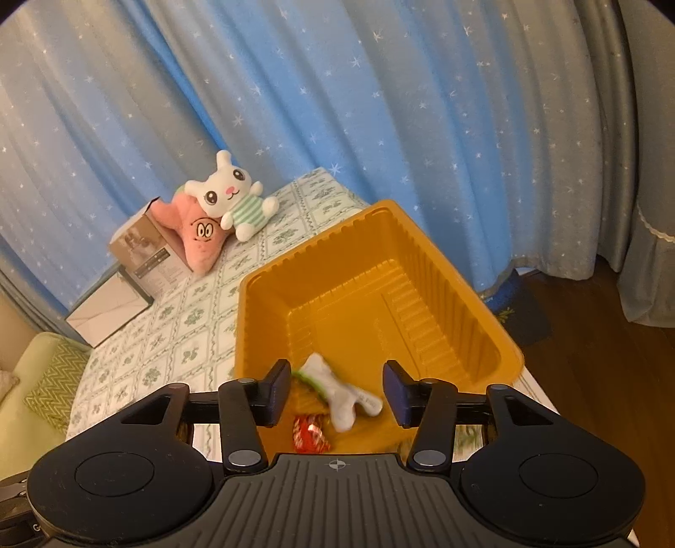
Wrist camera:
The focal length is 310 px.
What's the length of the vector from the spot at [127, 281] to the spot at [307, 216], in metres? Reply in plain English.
In the real scene, the spot at [127, 281] and the spot at [307, 216] are separated by 0.451 m, point to point.
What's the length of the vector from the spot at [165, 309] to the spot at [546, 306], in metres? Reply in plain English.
In the real scene, the spot at [165, 309] and the spot at [546, 306] are separated by 1.229 m, point to point.
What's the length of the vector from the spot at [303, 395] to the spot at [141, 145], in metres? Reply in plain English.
In the real scene, the spot at [303, 395] and the spot at [141, 145] are separated by 0.866 m, point to point.
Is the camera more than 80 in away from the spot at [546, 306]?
No
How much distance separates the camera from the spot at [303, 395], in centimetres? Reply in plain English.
The camera is separated from the spot at [303, 395] by 30.1 cm.
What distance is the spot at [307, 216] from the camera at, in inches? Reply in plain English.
Seen from the camera, the spot at [307, 216] lies at a depth of 23.0 in.
